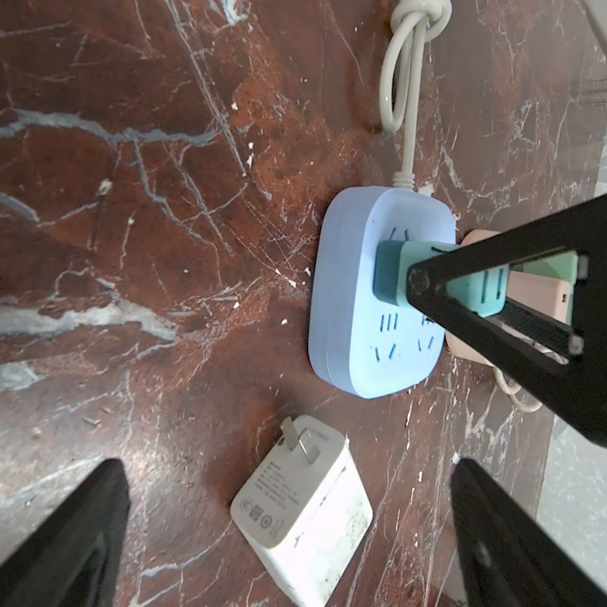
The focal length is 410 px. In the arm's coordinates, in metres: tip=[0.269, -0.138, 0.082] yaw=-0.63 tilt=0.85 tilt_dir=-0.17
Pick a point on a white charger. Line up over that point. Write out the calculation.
White charger: at (302, 511)
Where the gripper would land: (137, 384)
Offset right in the image ≈ 0.053 m
Offset up in the image ≈ -0.059 m
Image right, in the arm's axes = (cos(yaw), sin(yaw)) = (cos(-0.63), sin(-0.63)) = (0.808, -0.589)
Image up, in the arm's axes = (-sin(yaw), cos(yaw)) = (0.589, 0.808)
Move = offset right · image right + offset up · image up = 0.053 · (0.808, -0.589) + (-0.059) · (0.589, 0.808) = (0.008, -0.079) m
Goal = tip + move = (0.269, -0.138) + (0.008, -0.079) = (0.277, -0.217) m
Length of the move = √(0.008² + (-0.079)²) = 0.079 m
Lined up already (within 0.02 m)? 0.079 ≥ 0.02, so no
